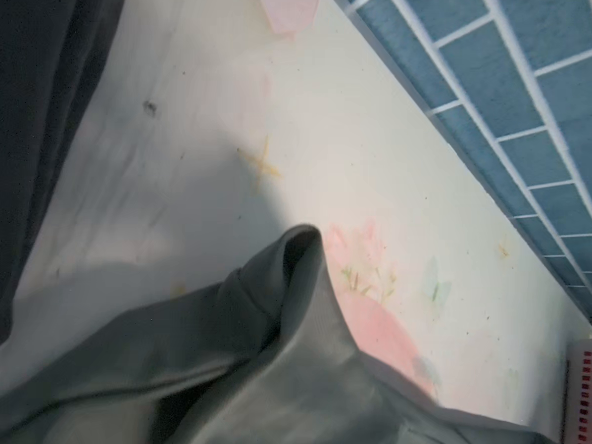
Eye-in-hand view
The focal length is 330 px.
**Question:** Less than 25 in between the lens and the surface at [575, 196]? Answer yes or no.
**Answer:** Yes.

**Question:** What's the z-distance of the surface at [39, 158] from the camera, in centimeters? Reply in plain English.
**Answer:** The surface at [39, 158] sits 8.9 cm from the camera.

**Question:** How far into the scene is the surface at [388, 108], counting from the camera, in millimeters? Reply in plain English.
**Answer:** Along the camera's viewing axis, the surface at [388, 108] is 272 mm out.

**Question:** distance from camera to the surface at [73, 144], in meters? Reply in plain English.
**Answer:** The surface at [73, 144] lies at roughly 0.115 m from the camera.

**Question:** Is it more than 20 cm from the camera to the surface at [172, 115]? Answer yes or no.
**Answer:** No.

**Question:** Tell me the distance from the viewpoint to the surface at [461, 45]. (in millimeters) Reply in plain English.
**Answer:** Looking through the camera, the surface at [461, 45] is about 293 mm away.

